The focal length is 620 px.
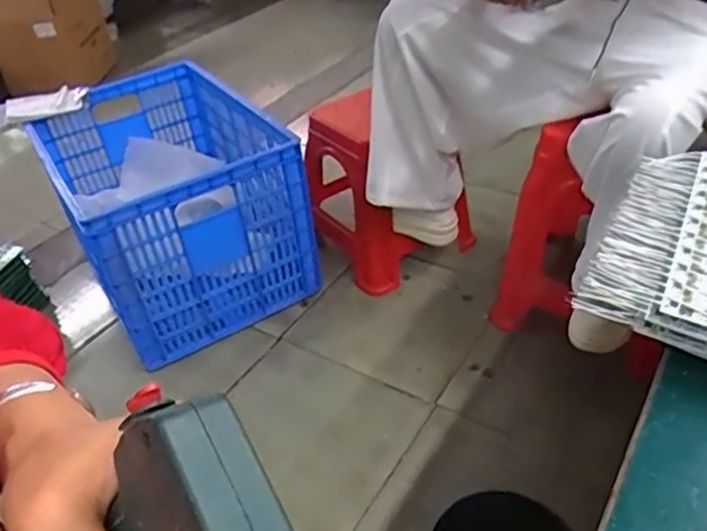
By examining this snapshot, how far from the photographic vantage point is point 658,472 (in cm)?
32.3

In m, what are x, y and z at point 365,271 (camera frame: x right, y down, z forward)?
(0.031, 0.016, 1.534)

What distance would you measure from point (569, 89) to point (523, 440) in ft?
2.131

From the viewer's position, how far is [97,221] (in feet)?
3.702

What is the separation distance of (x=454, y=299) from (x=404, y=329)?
13.8cm

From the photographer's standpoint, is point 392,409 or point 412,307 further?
point 412,307

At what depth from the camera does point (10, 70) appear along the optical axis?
249.1 centimetres

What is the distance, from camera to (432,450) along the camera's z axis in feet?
3.794

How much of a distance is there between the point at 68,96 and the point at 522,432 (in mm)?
1282

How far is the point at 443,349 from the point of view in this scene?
4.588 feet

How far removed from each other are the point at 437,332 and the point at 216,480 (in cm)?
128.0

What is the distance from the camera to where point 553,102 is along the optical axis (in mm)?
1055

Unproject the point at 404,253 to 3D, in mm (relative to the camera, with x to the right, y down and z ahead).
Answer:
(126, -31, 1536)

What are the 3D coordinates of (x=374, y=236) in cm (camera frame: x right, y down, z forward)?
(5.2, -7.1, 150.4)

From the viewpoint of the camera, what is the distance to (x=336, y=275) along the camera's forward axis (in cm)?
154.7

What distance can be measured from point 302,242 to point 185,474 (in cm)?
128.9

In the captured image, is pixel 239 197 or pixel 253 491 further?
pixel 239 197

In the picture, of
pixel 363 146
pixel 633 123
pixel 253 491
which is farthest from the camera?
pixel 363 146

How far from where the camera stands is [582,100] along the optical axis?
102.8 centimetres

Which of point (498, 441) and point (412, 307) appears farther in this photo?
point (412, 307)

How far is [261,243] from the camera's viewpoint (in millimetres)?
1410

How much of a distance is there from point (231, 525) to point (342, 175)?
1.316 meters

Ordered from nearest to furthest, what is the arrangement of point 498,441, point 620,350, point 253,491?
point 253,491
point 620,350
point 498,441
